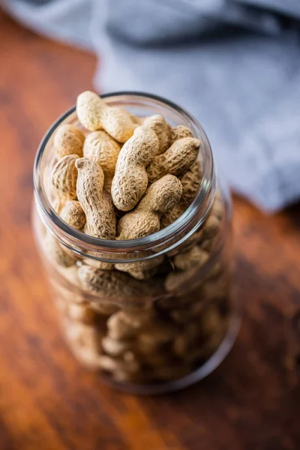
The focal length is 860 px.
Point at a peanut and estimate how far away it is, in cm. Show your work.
Pixel: (133, 168)
Endpoints: (121, 210), (146, 127)
Span in pixels = sqrt((146 - 121)^2 + (210 - 127)^2) = 87 px
Real span: about 3.9 cm
Distance = focal length * real span / span in pixels = 860 * 3.9 / 87 = 38.6 cm
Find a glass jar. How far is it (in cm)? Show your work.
Pixel: (154, 281)
Endpoints: (109, 94), (163, 391)
Span in pixels = sqrt((163 - 109)^2 + (391 - 94)^2) = 302 px
Real span: about 15.7 cm
Distance = focal length * real span / span in pixels = 860 * 15.7 / 302 = 44.7 cm
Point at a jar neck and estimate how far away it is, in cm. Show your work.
Pixel: (140, 244)
Endpoints: (52, 232), (209, 145)
Span in pixels = sqrt((209 - 52)^2 + (232 - 145)^2) = 179 px
Real span: about 8.4 cm
Distance = focal length * real span / span in pixels = 860 * 8.4 / 179 = 40.4 cm
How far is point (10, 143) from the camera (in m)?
0.59
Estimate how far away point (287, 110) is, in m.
0.55
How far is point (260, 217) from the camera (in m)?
0.56
